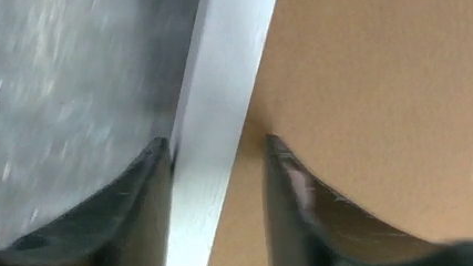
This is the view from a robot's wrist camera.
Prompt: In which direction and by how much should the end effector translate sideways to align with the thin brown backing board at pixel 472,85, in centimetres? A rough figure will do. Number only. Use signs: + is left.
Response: -9

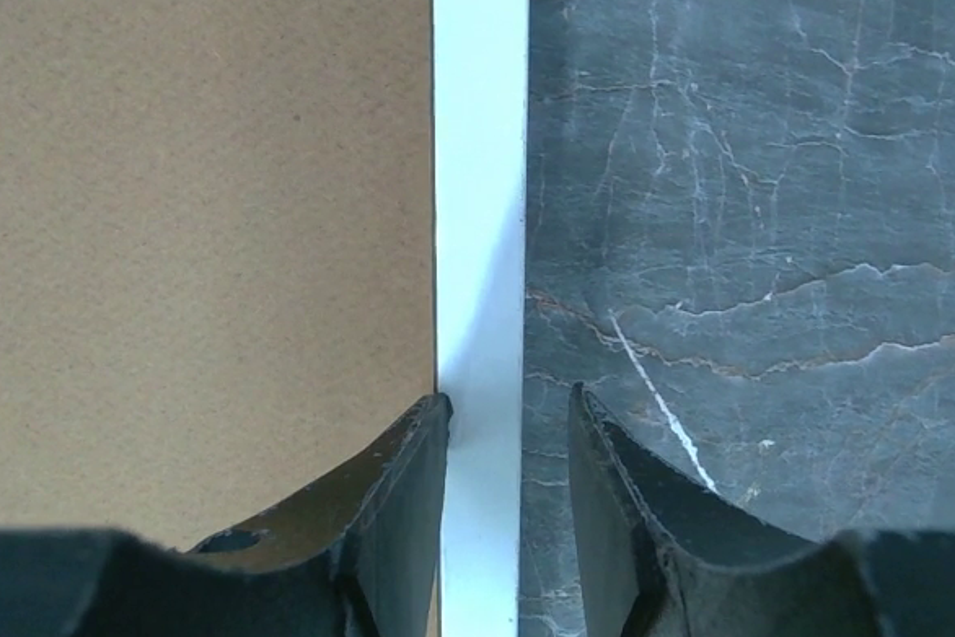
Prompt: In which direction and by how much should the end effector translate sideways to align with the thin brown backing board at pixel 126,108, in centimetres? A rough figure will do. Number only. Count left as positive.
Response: +8

